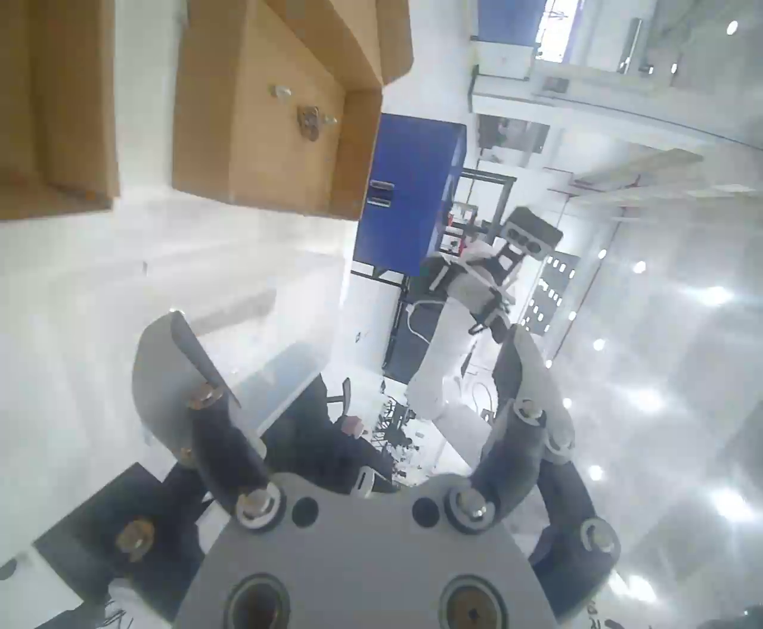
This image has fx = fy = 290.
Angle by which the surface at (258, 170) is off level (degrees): 2°
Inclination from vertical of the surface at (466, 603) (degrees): 8°
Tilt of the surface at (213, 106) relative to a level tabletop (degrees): 88°
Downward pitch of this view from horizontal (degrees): 12°
